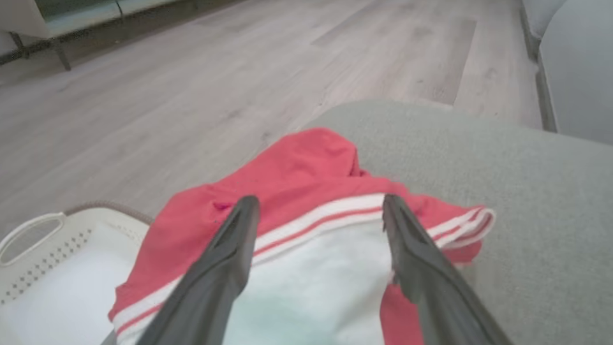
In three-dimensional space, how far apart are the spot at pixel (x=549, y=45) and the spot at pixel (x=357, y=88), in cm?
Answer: 69.6 cm.
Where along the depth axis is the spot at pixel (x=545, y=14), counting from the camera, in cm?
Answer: 130.7 cm.
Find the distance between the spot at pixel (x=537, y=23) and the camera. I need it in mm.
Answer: 1349 mm.
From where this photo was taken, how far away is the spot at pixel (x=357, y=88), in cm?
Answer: 118.2 cm.
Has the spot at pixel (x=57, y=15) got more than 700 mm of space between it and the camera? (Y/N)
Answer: Y.
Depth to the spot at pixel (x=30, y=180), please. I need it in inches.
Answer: 31.8 in.
